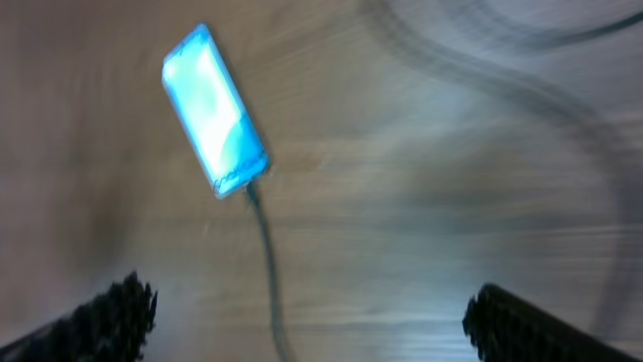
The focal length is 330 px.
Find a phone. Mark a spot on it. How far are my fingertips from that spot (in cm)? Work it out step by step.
Where the fingertips would meet: at (317, 299), depth ~ 9.5 cm
Phone: at (202, 91), depth ~ 33.8 cm
Ahead = object depth - fingertip depth = 33.8 - 9.5 = 24.3 cm
Right of the fingertips ~ -12.0 cm
Down from the fingertips ~ -12.7 cm
Distance = sqrt(ahead**2 + right**2 + down**2) = sqrt(24.3**2 + (-12.0)**2 + (-12.7)**2) = 29.9 cm
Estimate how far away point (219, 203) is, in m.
0.36
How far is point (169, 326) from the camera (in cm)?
43.6
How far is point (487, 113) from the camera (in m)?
0.25
